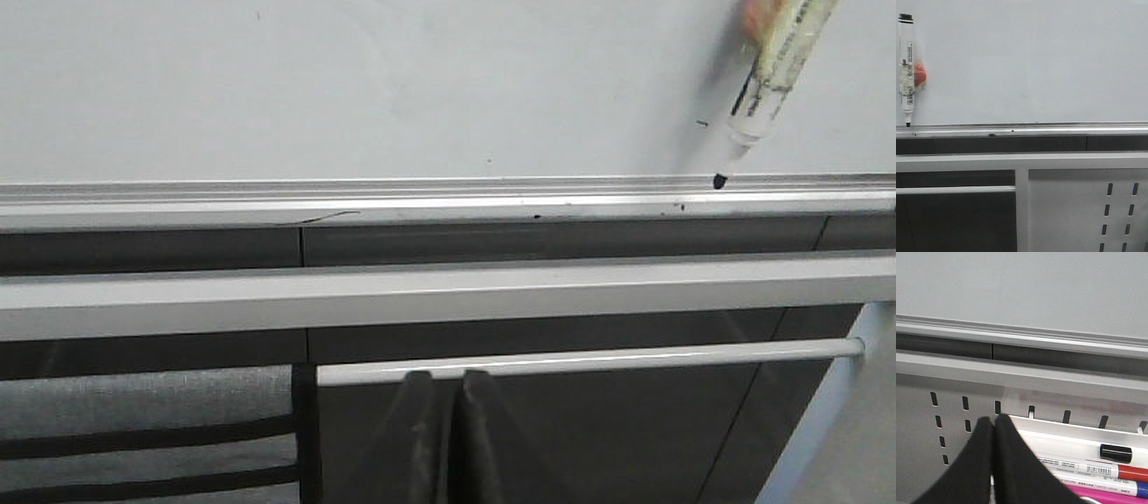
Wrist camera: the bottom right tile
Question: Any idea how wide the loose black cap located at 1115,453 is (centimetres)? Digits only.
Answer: 1.6

